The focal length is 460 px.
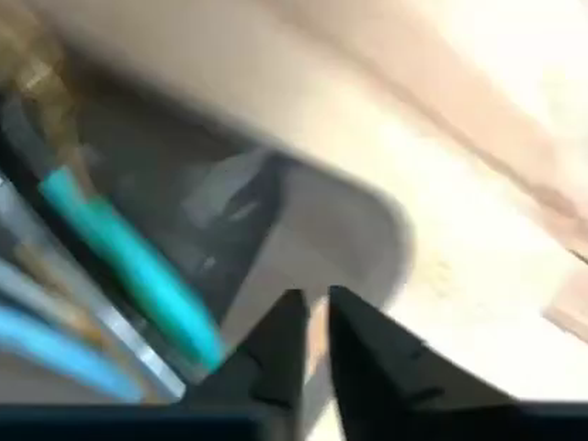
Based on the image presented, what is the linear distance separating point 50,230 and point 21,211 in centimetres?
1.2

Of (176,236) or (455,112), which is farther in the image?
(455,112)

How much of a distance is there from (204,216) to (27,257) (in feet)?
0.237

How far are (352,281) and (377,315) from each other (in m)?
0.150

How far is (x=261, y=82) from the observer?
18.9 centimetres

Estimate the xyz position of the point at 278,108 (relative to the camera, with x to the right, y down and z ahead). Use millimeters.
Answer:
(-7, -48, 195)

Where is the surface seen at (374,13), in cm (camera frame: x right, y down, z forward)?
(3.4, -8.7, 19.5)

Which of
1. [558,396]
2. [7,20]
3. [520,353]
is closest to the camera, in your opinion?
[7,20]

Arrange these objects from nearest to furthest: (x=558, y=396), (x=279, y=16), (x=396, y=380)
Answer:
1. (x=396, y=380)
2. (x=279, y=16)
3. (x=558, y=396)

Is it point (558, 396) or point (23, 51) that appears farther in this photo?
point (558, 396)

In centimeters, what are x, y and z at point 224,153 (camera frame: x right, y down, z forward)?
(-3.0, -2.8, 19.4)

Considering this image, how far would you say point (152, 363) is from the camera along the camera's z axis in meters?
0.208

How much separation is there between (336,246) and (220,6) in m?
0.119

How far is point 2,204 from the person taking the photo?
165 millimetres

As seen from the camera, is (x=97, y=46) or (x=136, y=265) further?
(x=136, y=265)

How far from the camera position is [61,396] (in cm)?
20.7

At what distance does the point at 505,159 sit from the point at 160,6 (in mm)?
182

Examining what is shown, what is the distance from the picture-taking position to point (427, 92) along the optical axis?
215mm

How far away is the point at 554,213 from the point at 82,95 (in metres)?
0.253

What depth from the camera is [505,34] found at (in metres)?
0.218

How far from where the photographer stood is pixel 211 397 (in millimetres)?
59

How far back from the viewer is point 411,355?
7.2 cm

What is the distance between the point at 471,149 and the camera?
0.768 ft
